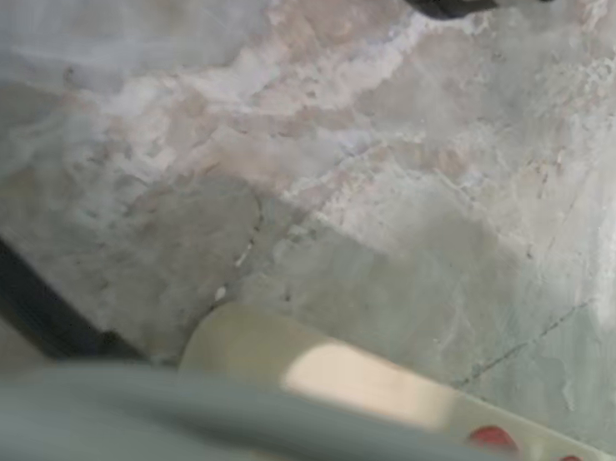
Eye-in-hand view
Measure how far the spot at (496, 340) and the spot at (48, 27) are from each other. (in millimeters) About 150 millimeters, straight-line.
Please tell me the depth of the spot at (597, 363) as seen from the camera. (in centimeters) The spot at (597, 363) sits about 22.8 centimeters away.
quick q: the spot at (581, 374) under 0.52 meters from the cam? Yes
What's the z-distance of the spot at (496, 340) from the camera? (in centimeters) 18.0 centimeters or so.
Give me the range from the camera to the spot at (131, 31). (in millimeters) Around 101 millimeters.
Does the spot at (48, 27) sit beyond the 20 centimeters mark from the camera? No
